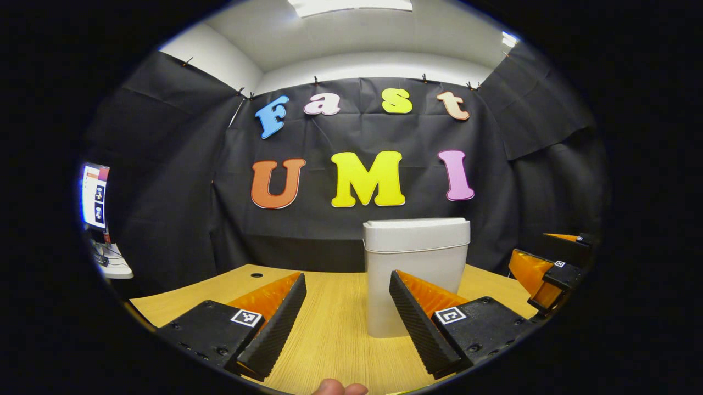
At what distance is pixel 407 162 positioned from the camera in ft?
2.624

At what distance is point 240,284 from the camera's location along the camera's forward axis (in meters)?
0.470

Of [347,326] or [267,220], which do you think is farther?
[267,220]

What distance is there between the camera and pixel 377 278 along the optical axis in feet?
0.861

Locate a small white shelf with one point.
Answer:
[112, 266]

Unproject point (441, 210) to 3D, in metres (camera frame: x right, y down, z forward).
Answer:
(0.441, 0.050, 0.752)

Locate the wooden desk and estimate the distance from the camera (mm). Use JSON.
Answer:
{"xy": [329, 323], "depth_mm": 324}

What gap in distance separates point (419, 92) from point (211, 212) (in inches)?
57.39

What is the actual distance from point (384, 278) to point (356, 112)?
0.919 meters

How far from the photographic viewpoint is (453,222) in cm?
25.7

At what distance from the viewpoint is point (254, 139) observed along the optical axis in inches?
33.81

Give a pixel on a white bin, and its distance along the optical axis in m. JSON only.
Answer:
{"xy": [415, 269], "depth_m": 0.252}

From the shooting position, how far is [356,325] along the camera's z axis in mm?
322

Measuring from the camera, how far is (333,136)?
0.841 m

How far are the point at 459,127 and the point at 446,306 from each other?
109.4 cm

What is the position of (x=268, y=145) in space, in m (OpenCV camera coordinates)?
(-0.443, -0.352, 0.854)

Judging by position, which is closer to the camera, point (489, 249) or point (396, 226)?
point (396, 226)

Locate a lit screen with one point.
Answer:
(94,196)

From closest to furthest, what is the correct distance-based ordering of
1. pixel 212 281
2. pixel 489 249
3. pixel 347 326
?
pixel 347 326 < pixel 212 281 < pixel 489 249

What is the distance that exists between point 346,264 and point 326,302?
0.284 meters

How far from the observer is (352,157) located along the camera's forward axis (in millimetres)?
813
